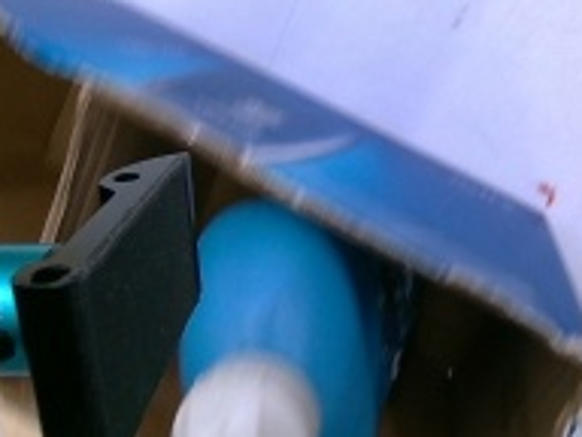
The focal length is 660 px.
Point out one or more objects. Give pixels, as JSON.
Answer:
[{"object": "box", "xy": [392, 195]}, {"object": "bottle", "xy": [277, 335]}]

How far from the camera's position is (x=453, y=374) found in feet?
1.10

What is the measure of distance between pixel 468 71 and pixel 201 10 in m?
0.14

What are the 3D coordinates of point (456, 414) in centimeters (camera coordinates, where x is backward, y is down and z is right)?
(-30.5, 9.1, 7.8)

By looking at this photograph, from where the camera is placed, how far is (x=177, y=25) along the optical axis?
0.34 meters

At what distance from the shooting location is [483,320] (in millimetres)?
324

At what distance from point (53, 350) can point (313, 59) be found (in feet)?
0.89

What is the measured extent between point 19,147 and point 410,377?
0.746ft

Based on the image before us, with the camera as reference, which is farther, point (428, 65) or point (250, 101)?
point (428, 65)

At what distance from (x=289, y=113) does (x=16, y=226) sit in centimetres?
12.9

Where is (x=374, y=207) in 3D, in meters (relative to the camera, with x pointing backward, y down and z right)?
(-0.183, -0.003, 0.024)

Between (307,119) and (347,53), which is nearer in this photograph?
(307,119)

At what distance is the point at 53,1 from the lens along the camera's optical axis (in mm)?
246

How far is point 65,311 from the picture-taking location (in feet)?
0.24

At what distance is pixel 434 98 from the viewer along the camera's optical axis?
1.027 ft

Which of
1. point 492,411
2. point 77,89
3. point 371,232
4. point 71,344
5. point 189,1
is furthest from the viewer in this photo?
point 77,89

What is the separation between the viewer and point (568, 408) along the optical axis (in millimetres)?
169

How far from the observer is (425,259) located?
0.16 metres
